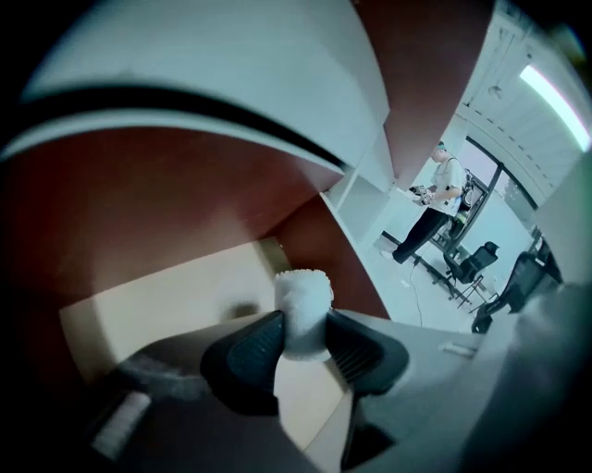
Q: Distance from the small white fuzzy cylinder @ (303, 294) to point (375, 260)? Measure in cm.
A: Straight line: 158.4 centimetres.
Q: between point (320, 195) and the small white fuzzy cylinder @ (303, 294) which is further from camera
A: Point (320, 195), by depth.
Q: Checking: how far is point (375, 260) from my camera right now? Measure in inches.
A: That's 56.1 inches.
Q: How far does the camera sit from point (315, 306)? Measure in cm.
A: I'd estimate 10.0 centimetres.
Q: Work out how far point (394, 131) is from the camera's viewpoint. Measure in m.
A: The camera is 0.139 metres from point (394, 131).
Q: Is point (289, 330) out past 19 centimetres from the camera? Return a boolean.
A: false
